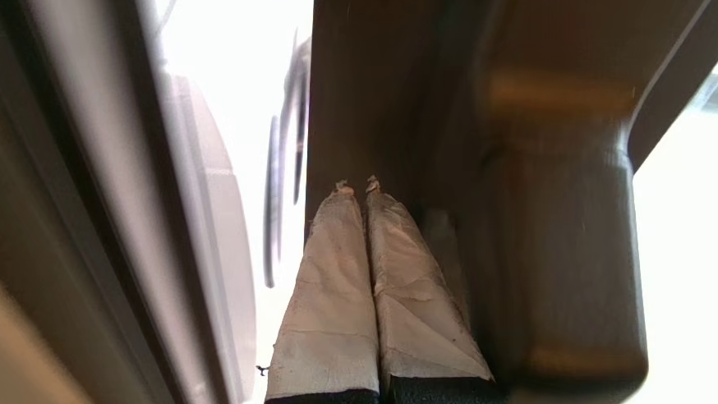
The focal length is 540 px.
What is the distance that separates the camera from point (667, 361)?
149.0 centimetres

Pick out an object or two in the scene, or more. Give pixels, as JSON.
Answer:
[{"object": "small dark handle", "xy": [556, 255]}]

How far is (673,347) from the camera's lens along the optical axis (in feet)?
4.995

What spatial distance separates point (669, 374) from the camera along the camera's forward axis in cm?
146.6

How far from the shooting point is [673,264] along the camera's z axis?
1.703m

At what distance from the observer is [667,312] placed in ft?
5.238

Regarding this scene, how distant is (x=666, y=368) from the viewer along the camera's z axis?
1.479 metres
